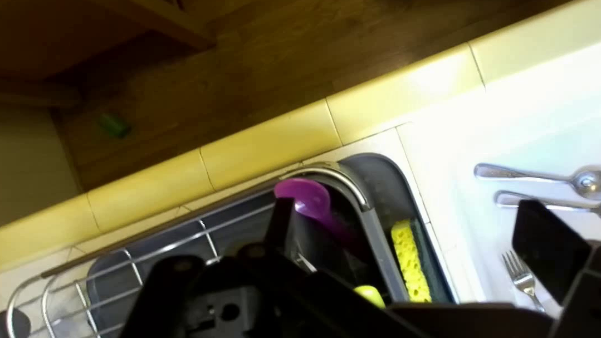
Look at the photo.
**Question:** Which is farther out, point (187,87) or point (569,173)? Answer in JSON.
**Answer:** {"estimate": "point (187,87)"}

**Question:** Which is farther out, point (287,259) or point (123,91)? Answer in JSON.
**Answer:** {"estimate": "point (123,91)"}

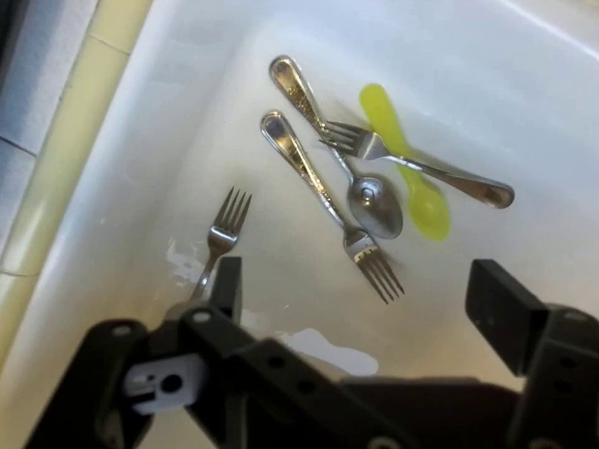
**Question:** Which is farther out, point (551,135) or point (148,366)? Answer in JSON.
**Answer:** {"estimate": "point (551,135)"}

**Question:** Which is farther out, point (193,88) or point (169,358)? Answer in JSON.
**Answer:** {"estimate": "point (193,88)"}

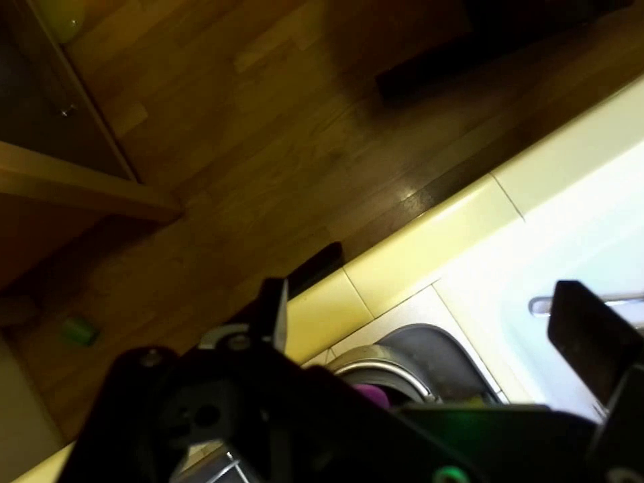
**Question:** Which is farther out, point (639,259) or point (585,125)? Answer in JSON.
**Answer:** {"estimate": "point (639,259)"}

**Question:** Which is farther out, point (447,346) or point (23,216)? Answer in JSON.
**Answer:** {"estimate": "point (23,216)"}

